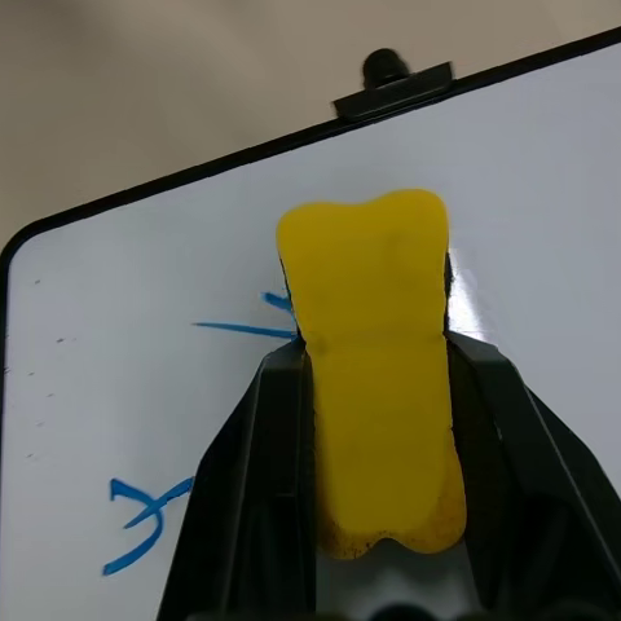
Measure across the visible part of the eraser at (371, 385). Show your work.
True size ≈ 6.1 cm
Edge pixels: (360, 202), (382, 538)
Size in the image = √((382 - 360)² + (538 - 202)²) = 337 px
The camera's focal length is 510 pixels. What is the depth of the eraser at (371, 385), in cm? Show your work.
Distance from the camera = focal length × true size / size in the image = 510 × 6.1 / 337 = 9.2 cm
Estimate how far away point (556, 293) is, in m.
0.115
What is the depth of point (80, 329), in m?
0.136
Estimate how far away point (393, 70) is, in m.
0.139
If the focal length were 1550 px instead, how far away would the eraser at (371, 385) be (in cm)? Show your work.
Distance from the camera = focal length × true size / size in the image = 1550 × 6.1 / 337 = 28.1 cm
